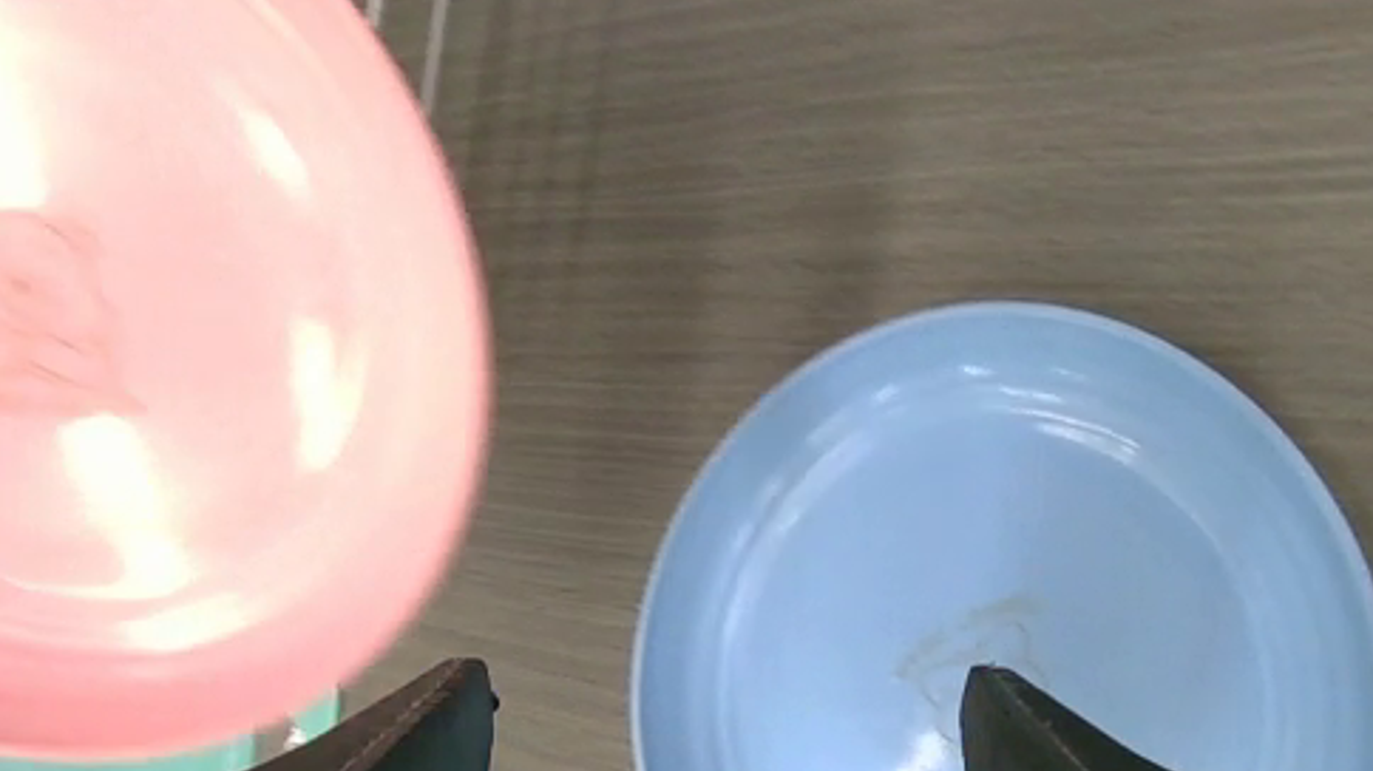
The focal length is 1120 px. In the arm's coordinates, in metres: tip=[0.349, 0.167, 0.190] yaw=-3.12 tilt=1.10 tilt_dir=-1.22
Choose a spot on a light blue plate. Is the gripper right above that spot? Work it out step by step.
Light blue plate: at (1005, 483)
Going straight down, the gripper lands at: (1074, 691)
Gap right in the picture ~ -0.012 m
Gap up in the picture ~ 0.055 m
Picture right, in the arm's axes = (cos(yaw), sin(yaw)) = (cos(-3.12), sin(-3.12)) = (-1.000, -0.022)
Picture up, in the arm's axes = (-sin(yaw), cos(yaw)) = (0.022, -1.000)
Move = gap right * picture right + gap up * picture up = -0.012 * (-1.000, -0.022) + 0.055 * (0.022, -1.000) = (0.013, -0.055) m
Goal = tip + move = (0.349, 0.167) + (0.013, -0.055) = (0.362, 0.112) m
Distance to move = sqrt(0.013**2 + (-0.055)**2) = 0.057 m
Lined up (within 0.02 m)? 0.057 >= 0.02, so no
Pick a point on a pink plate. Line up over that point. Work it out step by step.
Pink plate: at (160, 369)
Going straight down, the gripper lands at: (1074, 691)
Gap right in the picture ~ -0.135 m
Gap up in the picture ~ 0.063 m
Picture right, in the arm's axes = (cos(yaw), sin(yaw)) = (cos(-3.12), sin(-3.12)) = (-1.000, -0.022)
Picture up, in the arm's axes = (-sin(yaw), cos(yaw)) = (0.022, -1.000)
Move = gap right * picture right + gap up * picture up = -0.135 * (-1.000, -0.022) + 0.063 * (0.022, -1.000) = (0.136, -0.060) m
Goal = tip + move = (0.349, 0.167) + (0.136, -0.060) = (0.485, 0.107) m
Distance to move = sqrt(0.136**2 + (-0.060)**2) = 0.149 m
Already lined up (within 0.02 m)? 0.149 >= 0.02, so no
